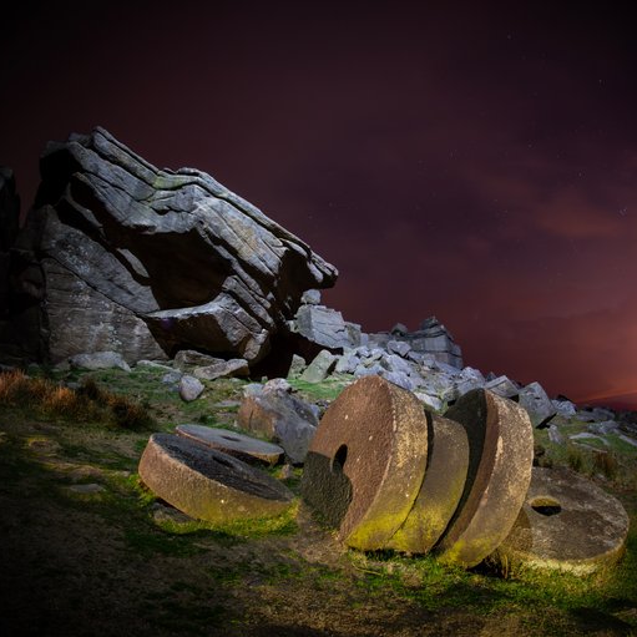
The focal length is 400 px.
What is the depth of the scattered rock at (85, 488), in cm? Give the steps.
Edges: (66, 489), (103, 487)
Actual size ≈ 39.8 cm
Apparent size = √((103 - 66)² + (489 - 487)²) = 37 px
Depth = focal length × actual size / apparent size = 400 × 39.8 / 37 = 430.3 cm
